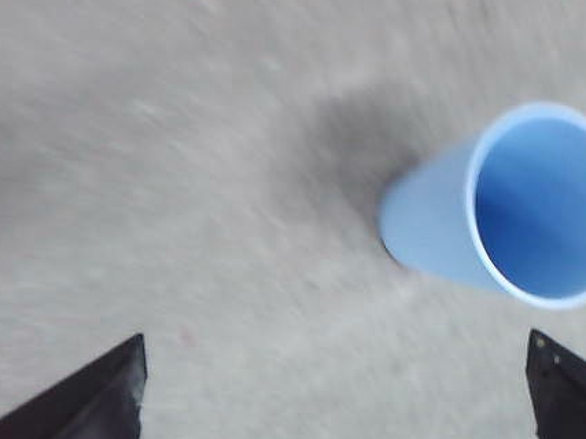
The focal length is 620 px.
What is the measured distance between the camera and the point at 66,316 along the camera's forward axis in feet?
0.974

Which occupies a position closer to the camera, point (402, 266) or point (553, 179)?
point (553, 179)

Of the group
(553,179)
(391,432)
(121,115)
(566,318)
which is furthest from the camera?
(566,318)

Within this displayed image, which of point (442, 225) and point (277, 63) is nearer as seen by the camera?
point (442, 225)

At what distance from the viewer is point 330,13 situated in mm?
352

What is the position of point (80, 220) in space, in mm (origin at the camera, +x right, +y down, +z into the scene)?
(-100, 0, 303)

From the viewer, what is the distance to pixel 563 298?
250 mm

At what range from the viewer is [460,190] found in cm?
24.4

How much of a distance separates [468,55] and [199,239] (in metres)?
0.200

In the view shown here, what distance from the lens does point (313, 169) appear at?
1.116 ft

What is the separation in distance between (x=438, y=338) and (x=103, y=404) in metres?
0.276

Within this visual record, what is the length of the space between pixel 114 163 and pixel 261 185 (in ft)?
0.240

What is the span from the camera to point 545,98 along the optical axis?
1.282 feet

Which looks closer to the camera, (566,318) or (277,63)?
(277,63)

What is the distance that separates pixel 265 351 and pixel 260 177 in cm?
9.0

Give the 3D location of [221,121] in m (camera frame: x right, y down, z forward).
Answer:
(-0.037, -0.051, 0.327)

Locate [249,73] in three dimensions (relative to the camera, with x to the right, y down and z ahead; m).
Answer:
(-0.023, -0.078, 0.334)

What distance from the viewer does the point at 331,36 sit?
351 mm

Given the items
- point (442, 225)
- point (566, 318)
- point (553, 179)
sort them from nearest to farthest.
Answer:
point (442, 225) → point (553, 179) → point (566, 318)

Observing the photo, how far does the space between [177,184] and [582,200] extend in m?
0.195

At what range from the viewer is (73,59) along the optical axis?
0.309m

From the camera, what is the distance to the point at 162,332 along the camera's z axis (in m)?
0.309

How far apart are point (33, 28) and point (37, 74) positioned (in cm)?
2.3
